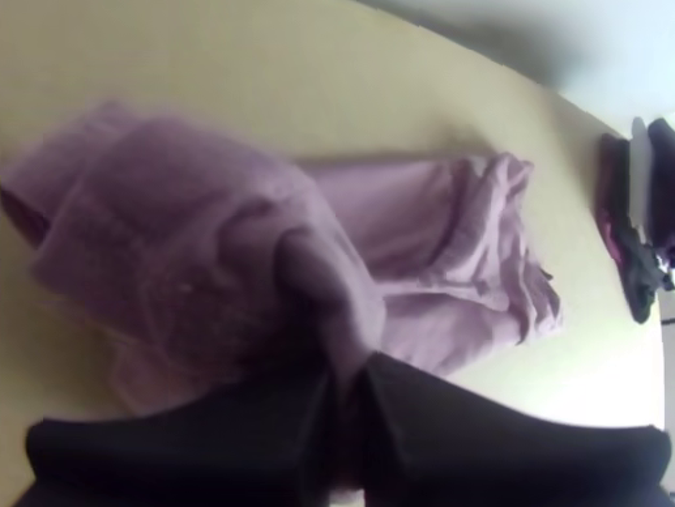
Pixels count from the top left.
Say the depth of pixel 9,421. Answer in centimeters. 18.3 cm
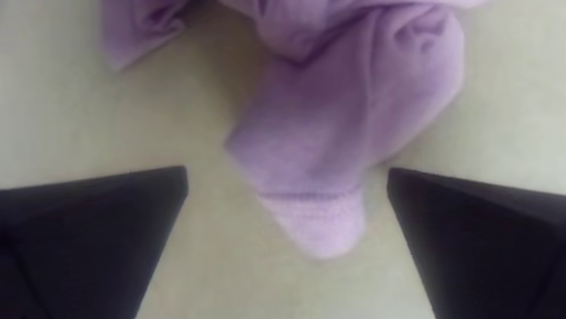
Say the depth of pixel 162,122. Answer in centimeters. 16.8 cm
